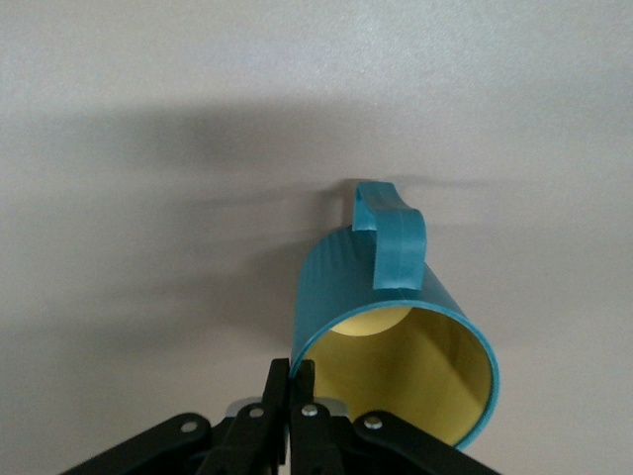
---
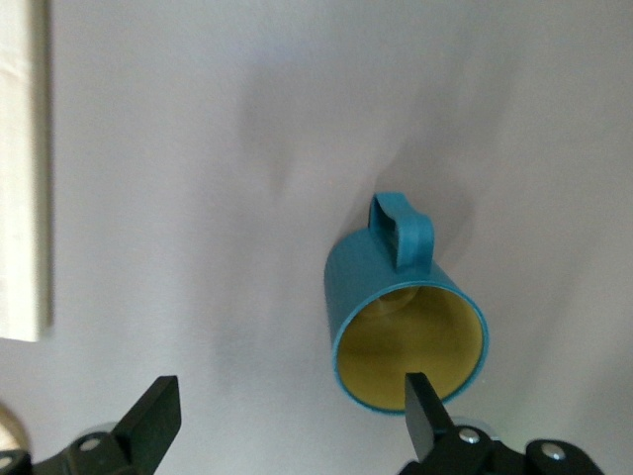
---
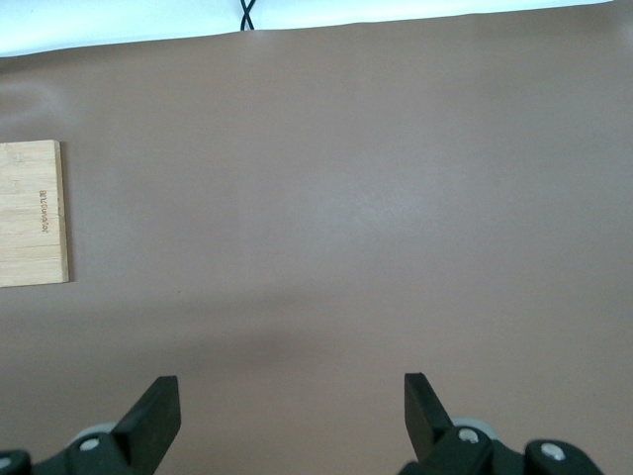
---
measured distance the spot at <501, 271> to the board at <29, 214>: 79.0 cm
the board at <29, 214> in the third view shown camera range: 62.5 cm
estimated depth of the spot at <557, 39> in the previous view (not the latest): 22.9 cm
